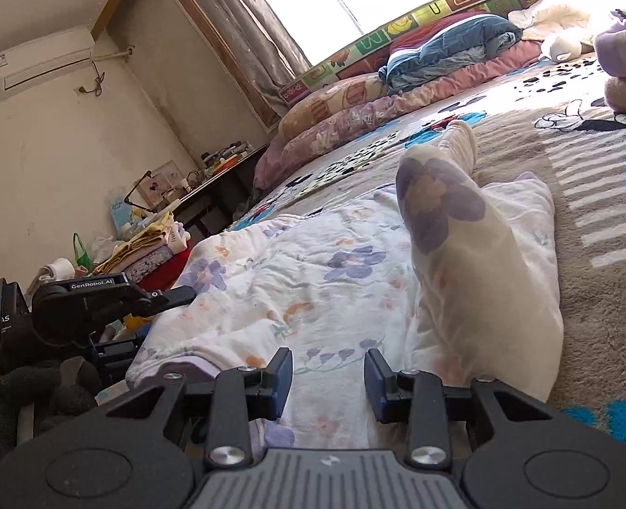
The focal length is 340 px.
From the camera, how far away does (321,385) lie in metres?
0.172

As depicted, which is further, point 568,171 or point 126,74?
point 126,74

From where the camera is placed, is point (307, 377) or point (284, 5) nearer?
point (307, 377)

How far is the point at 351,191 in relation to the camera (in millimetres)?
558

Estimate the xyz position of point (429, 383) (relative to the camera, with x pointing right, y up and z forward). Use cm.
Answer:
(3.1, -3.4, 8.3)

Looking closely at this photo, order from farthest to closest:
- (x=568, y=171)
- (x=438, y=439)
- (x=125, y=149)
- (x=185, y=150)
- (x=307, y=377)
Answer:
(x=185, y=150), (x=125, y=149), (x=568, y=171), (x=307, y=377), (x=438, y=439)

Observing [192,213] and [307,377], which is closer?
[307,377]

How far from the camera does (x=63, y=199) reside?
162.0 cm

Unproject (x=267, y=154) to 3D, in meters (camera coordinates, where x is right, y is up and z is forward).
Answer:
(-0.233, 0.513, 1.701)

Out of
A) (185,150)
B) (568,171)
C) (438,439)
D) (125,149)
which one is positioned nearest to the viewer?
(438,439)

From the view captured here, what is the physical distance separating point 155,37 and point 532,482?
2.755 metres

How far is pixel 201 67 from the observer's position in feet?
6.426

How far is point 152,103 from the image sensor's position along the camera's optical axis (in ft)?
7.416

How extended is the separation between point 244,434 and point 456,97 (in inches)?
43.66

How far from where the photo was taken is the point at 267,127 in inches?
79.72

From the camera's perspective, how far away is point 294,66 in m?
1.677

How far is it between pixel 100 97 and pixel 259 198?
152.5 cm

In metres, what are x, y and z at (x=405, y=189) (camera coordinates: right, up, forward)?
(0.042, 0.030, 0.151)

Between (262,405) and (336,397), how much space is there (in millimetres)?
79

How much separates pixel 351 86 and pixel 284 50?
58.8cm

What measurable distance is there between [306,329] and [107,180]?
2.166 m

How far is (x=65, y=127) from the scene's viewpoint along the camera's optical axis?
169.5 centimetres

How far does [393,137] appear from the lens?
2.775ft
